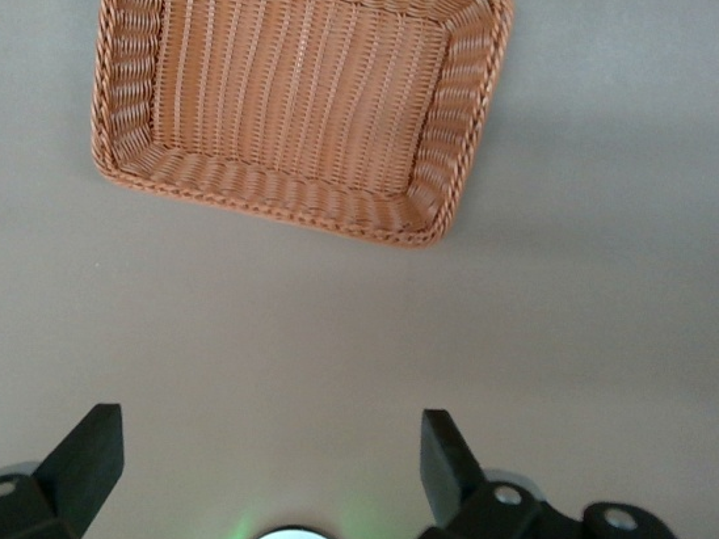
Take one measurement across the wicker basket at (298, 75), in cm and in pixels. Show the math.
Physical size ≈ 34.3 cm
Edges: (100, 32), (485, 116)
Apparent size = √((485 - 100)² + (116 - 32)²) = 394 px
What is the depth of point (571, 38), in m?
0.489
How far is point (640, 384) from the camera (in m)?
0.610
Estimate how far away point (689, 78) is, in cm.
49.9
